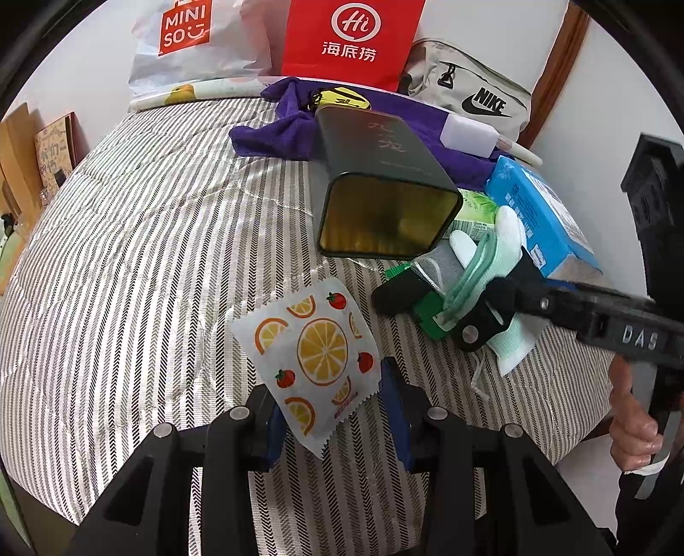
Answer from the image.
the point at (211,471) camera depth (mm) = 51
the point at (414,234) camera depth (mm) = 155
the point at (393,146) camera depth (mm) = 139
